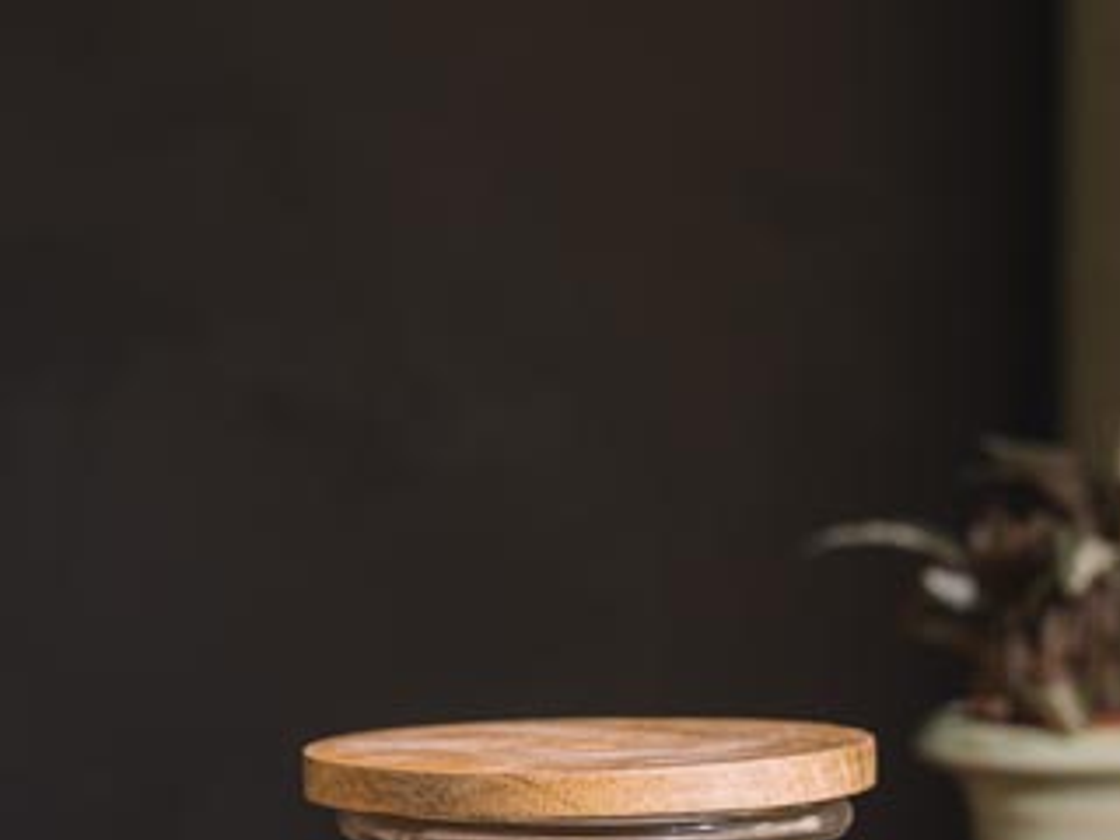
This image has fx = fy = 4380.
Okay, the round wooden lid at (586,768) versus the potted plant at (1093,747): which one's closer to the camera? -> the round wooden lid
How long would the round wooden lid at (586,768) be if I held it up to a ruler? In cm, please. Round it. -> approximately 12 cm
